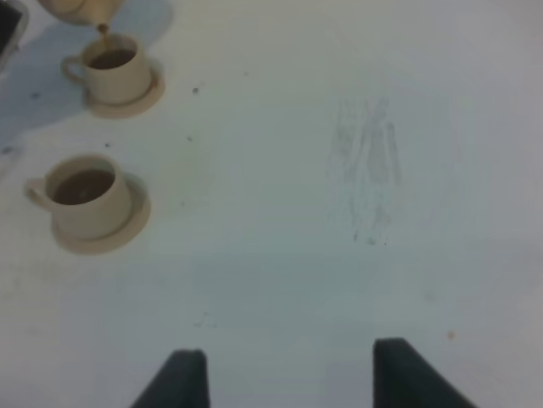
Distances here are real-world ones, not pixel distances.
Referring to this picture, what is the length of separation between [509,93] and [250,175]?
19.6cm

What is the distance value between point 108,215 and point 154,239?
0.03 metres

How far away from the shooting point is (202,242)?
1.277 feet

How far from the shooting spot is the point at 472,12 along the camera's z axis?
20.68 inches

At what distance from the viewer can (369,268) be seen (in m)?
0.37

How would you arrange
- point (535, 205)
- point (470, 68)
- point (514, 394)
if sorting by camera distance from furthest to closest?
point (470, 68)
point (535, 205)
point (514, 394)

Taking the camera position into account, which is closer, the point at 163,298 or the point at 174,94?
the point at 163,298

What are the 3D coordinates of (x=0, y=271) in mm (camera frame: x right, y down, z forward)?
(-169, 42, 387)

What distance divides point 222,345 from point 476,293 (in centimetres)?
14.3

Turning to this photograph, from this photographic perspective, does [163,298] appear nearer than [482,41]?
Yes

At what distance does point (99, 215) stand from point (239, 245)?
8.7cm

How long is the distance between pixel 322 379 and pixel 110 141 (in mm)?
242

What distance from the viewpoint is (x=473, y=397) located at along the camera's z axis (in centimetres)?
30.9

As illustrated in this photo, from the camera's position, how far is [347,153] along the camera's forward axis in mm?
431

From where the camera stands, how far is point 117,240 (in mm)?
394

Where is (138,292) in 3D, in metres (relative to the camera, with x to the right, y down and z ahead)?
(-0.079, 0.053, 0.368)

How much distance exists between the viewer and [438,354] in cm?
32.6

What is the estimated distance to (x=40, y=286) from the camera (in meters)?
0.38

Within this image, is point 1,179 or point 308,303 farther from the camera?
point 1,179

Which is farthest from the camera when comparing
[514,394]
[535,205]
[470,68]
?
[470,68]

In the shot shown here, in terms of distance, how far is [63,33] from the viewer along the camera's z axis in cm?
55.8

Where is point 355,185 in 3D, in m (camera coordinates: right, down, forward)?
(0.055, -0.012, 0.410)

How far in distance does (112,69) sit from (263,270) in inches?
7.78
